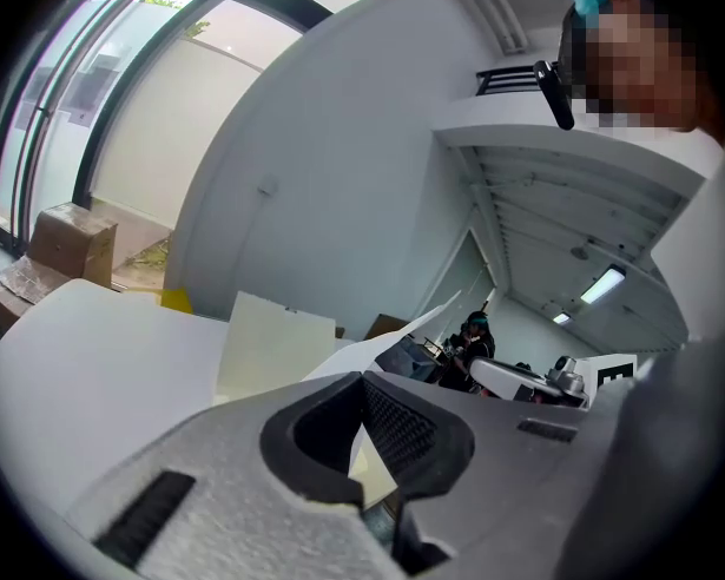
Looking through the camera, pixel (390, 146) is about 1.03 metres away.
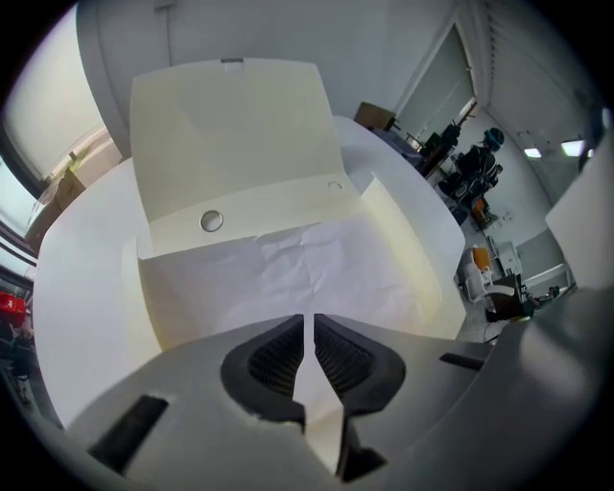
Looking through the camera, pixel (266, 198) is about 0.20 metres away.
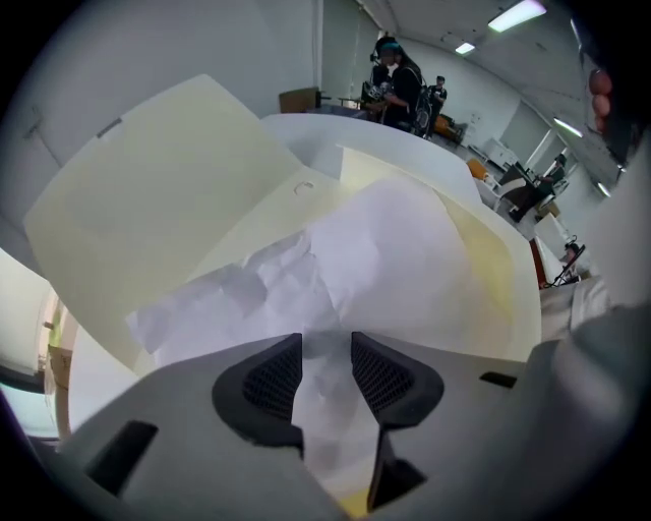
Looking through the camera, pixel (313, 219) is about 0.16 metres away.
